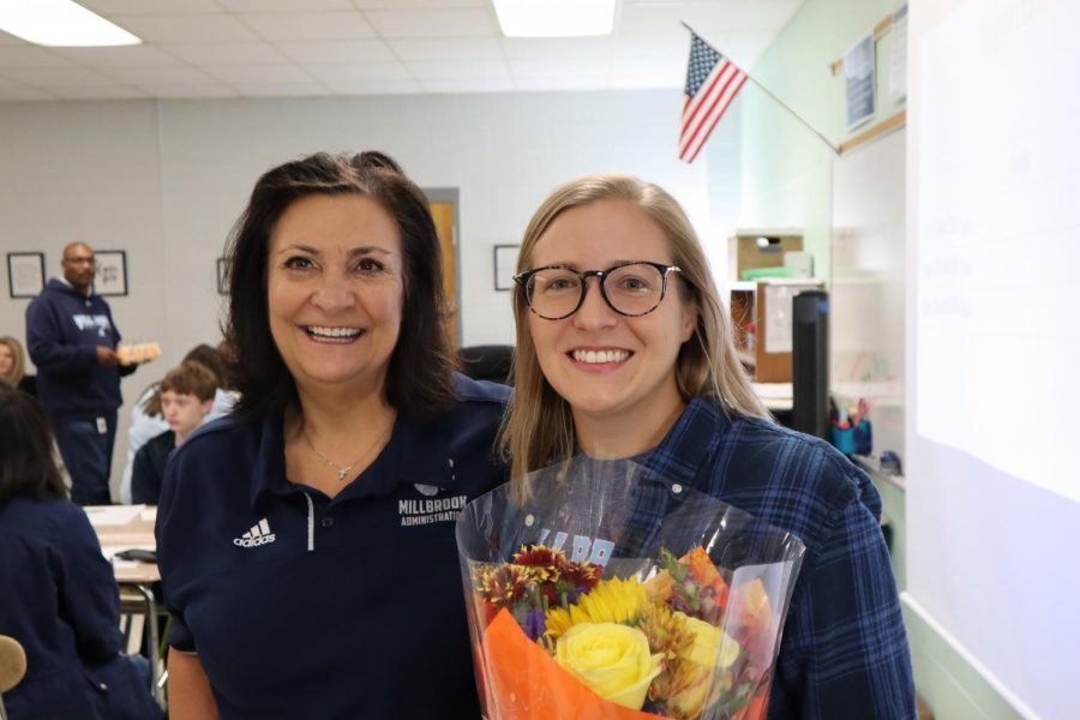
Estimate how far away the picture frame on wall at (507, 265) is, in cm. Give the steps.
Edge pixels: (506, 244), (506, 291)
Actual span ≈ 38.7 cm
Apparent span = 291 - 244 = 47 px
Focal length ≈ 920 px
Depth = focal length × actual span / apparent span = 920 × 38.7 / 47 = 757.5 cm
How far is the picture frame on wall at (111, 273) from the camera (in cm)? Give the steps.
Edge pixels: (111, 249), (111, 297)
Actual span ≈ 39.0 cm
Apparent span = 297 - 249 = 48 px
Depth = focal length × actual span / apparent span = 920 × 39.0 / 48 = 747.5 cm
